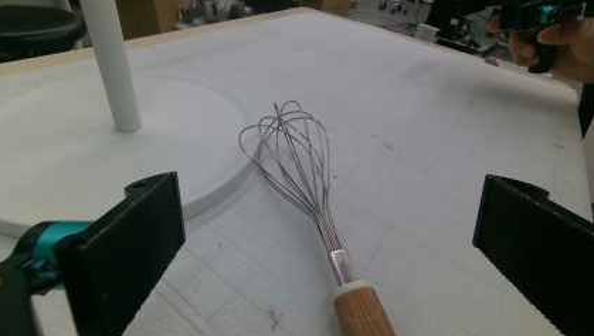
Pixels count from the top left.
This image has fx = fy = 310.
In this image, the depth of the wooden handle near column 362, row 314 is roughly 13.8 cm.
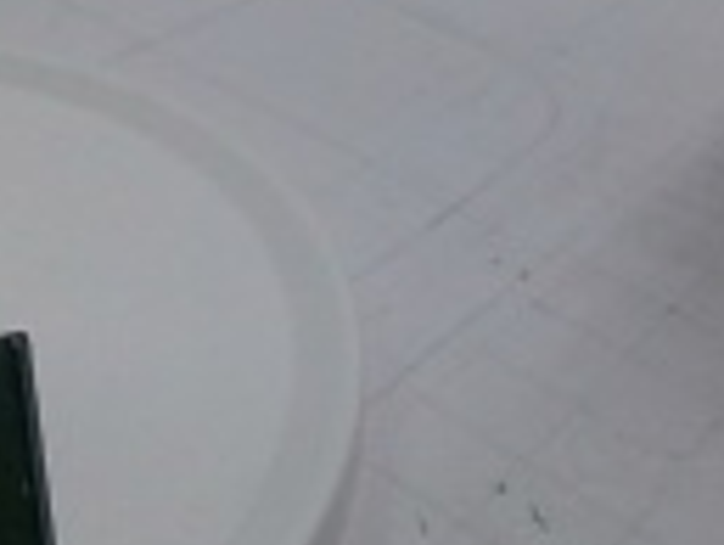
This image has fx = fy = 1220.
In this image, the depth of the point at column 423, row 58 is roughly 34.5 cm.
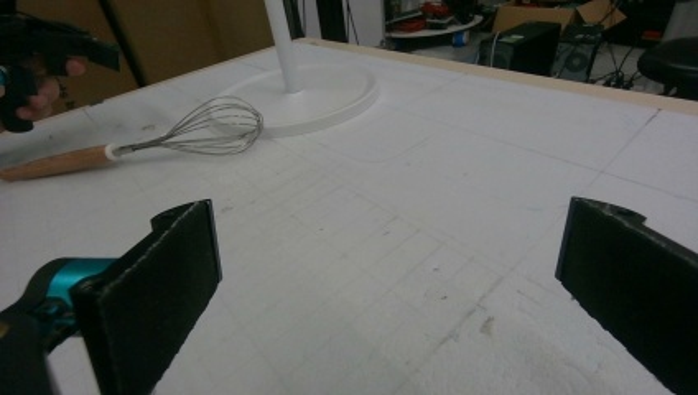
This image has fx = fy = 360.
In this image, the depth of the whisk near column 190, row 130 is roughly 40.6 cm.
